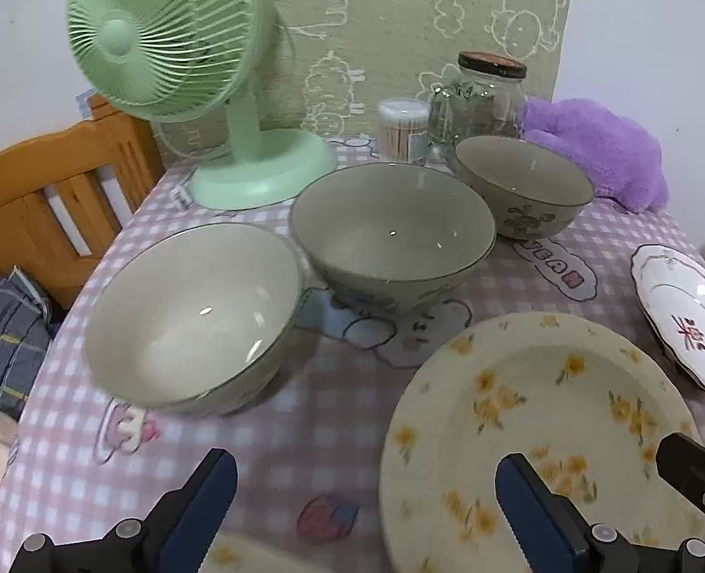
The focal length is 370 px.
How far does the point at (214, 54) lie from the point of view of this shot? (in metres) Digits only. Answer: 0.217
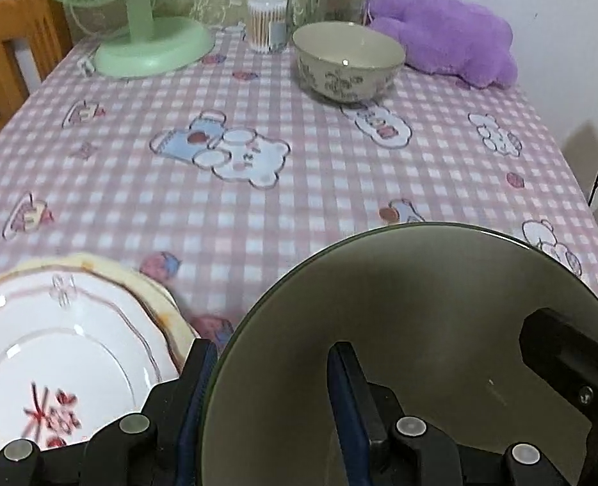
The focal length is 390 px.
How far does the point at (513, 460) lie from the point of view of this shot? (in metres) Digits only. Answer: 0.062
